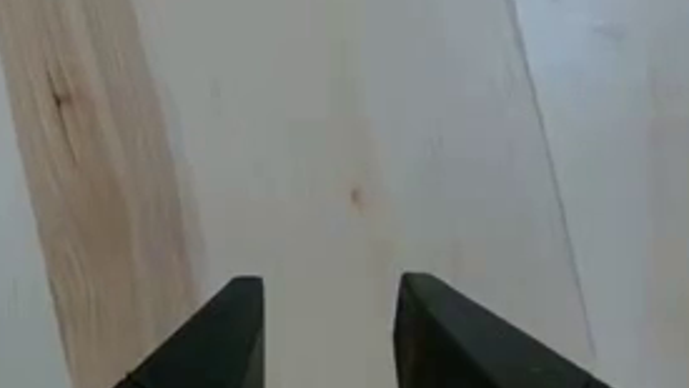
Operator: the depth at point (x=557, y=8)?
Robot: around 212mm
Operator: What's the distance from my viewpoint to point (x=103, y=138)?
Robot: around 210mm
Operator: Is the distance from the camera to point (x=234, y=96) greater than the distance to point (x=467, y=379)?
Robot: yes
